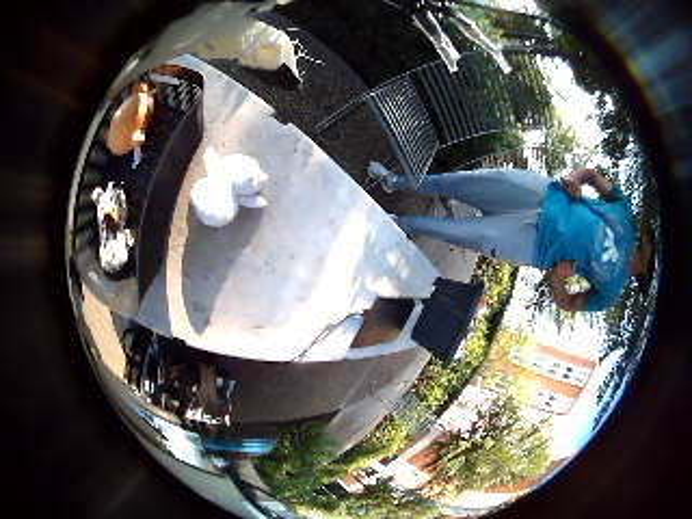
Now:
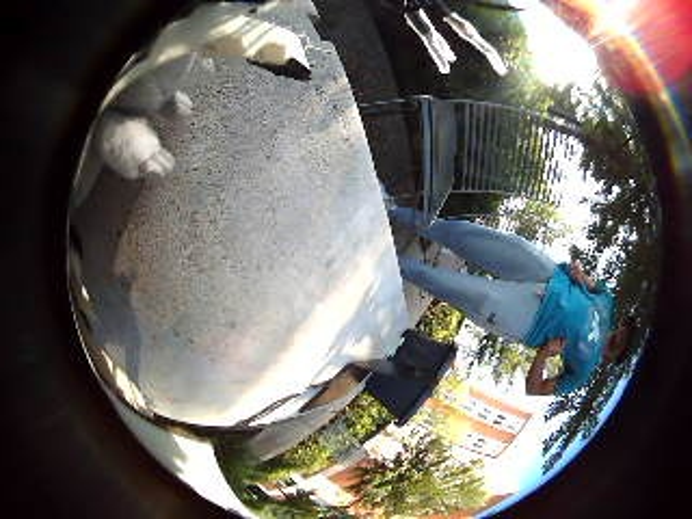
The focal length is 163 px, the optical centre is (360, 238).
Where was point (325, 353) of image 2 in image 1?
[350, 287]
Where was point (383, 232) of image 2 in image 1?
[362, 199]
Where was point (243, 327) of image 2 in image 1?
[297, 258]
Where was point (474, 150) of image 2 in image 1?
[445, 106]
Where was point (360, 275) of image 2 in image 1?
[355, 227]
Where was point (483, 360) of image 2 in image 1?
[543, 309]
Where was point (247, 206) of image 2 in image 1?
[288, 205]
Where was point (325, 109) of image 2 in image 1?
[302, 157]
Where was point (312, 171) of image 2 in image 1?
[307, 184]
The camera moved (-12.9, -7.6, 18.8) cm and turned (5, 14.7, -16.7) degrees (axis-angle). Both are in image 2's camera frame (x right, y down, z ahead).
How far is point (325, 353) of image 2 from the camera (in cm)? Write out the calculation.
Same point in image 1: (350, 287)
Lens distortion: too large to triangulate
Depth by eye ≈ 27.9 cm
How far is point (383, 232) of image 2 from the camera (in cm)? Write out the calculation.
Same point in image 1: (362, 199)
Lens distortion: small
With the camera's turn undone = (362, 199) rotated by (-5, -14.7, 16.7) degrees = (330, 209)
Parallax in x = 330 − 383 = -53 px
Pixels from centre = 330 − 360 = -30 px
Depth = (focal length × move right − pixels from centre × move ahead) ÷ parallax = (163 × (-12.9) − (-30) × 18.8) ÷ (-53) = (-2102.7 − (-564)) ÷ (-53) = -1538.7 ÷ (-53) = 29.0 cm
